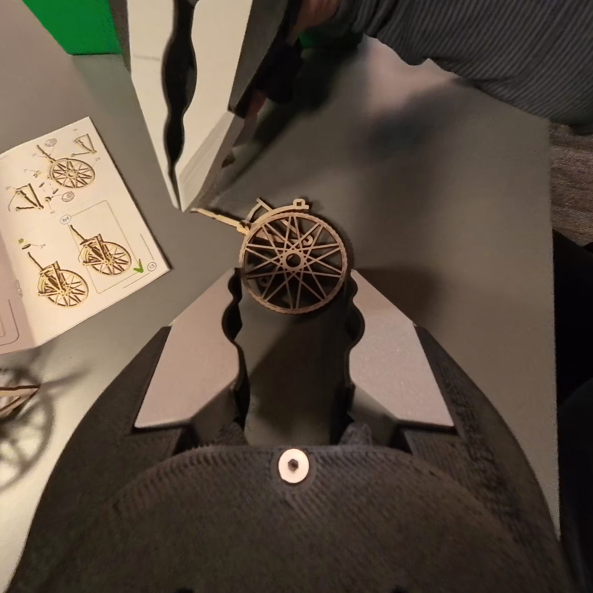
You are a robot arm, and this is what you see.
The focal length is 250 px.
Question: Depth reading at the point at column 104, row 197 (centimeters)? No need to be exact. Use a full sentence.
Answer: The point at column 104, row 197 lies at roughly 18 centimeters from the camera.

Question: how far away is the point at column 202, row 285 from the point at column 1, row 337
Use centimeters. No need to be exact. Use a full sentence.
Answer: Taking depth into account, the point at column 1, row 337 and the point at column 202, row 285 are 11 centimeters apart.

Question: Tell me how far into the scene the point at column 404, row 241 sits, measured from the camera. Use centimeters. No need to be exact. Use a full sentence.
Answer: From where the picture was taken, the point at column 404, row 241 is about 16 centimeters away.

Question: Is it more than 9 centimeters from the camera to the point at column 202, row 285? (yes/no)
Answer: yes

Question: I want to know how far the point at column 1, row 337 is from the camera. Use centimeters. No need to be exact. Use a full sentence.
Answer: The point at column 1, row 337 appears at a camera distance of 14 centimeters.

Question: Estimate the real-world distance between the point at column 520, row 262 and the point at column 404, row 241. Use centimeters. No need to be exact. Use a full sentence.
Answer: The actual distance between the point at column 520, row 262 and the point at column 404, row 241 is close to 7 centimeters.

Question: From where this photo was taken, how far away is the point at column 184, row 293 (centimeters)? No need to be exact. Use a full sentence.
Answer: Looking through the camera, the point at column 184, row 293 is about 16 centimeters away.

